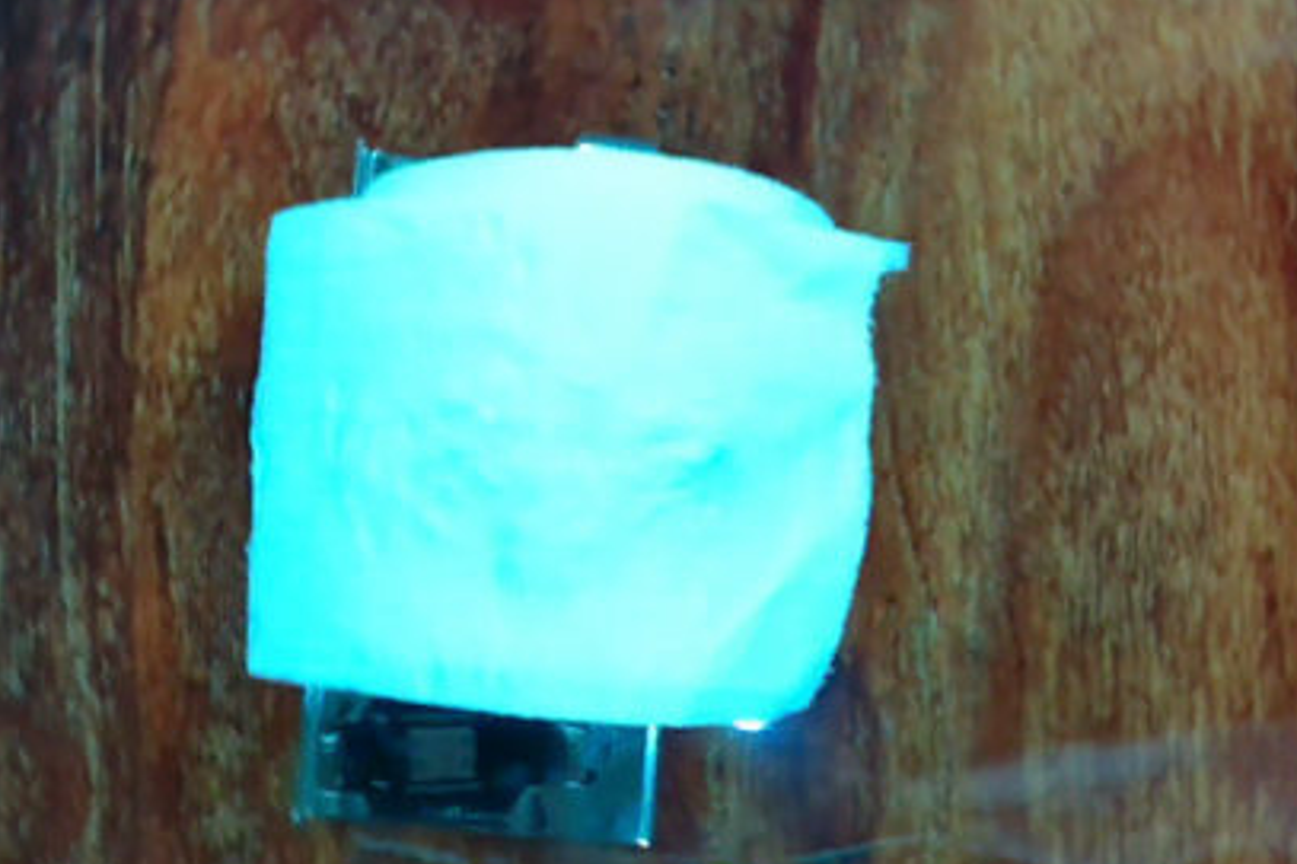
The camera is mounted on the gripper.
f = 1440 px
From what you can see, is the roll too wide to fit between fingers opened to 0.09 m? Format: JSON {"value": true}
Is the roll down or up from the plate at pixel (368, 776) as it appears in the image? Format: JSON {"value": "up"}
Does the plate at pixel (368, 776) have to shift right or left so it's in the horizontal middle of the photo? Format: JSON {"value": "right"}
